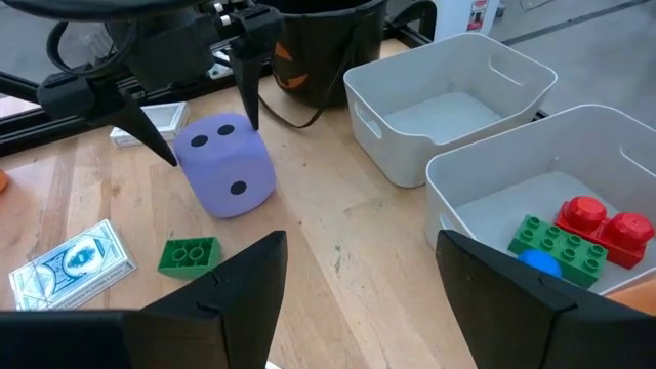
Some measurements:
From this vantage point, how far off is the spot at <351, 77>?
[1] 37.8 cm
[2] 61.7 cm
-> [1]
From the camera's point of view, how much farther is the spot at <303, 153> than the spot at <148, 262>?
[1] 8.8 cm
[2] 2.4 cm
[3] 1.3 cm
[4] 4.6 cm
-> [1]
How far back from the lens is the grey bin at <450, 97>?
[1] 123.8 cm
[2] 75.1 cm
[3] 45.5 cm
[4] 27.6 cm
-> [3]
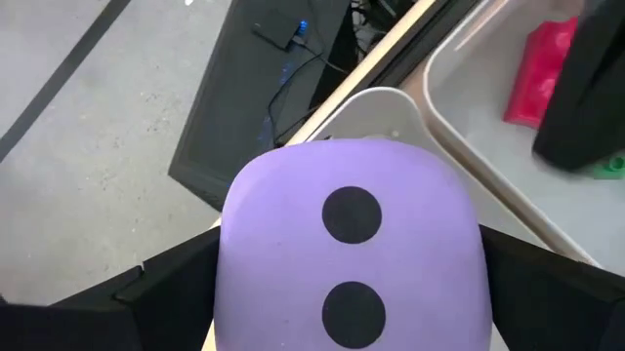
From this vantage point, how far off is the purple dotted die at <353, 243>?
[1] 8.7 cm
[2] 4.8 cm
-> [1]
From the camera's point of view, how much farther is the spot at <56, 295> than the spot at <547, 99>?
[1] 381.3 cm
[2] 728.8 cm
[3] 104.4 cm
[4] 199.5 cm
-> [3]
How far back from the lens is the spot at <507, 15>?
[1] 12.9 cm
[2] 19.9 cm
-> [2]
